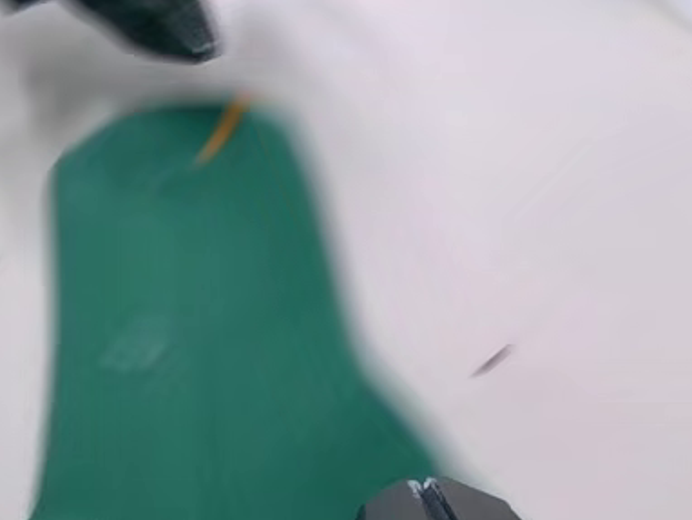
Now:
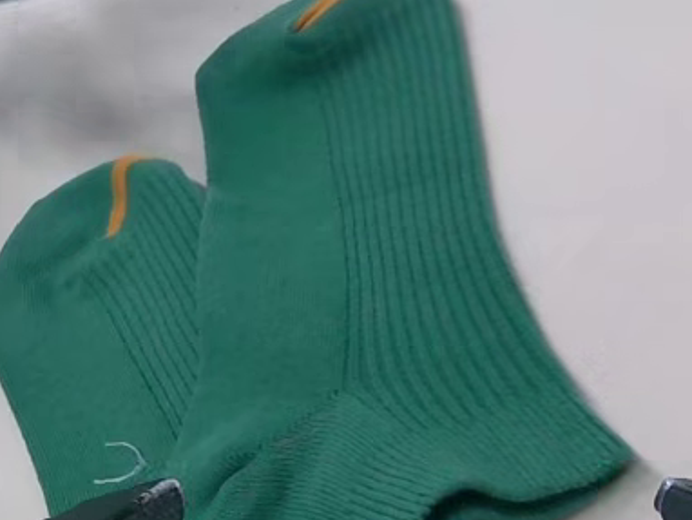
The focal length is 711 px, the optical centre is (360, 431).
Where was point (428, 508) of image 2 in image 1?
moved
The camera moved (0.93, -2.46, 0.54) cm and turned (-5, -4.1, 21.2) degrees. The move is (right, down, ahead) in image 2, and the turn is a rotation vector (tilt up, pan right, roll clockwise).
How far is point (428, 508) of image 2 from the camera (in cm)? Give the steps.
Same point in image 1: it moved, so can't triangulate
Estimated depth ~ 12.9 cm
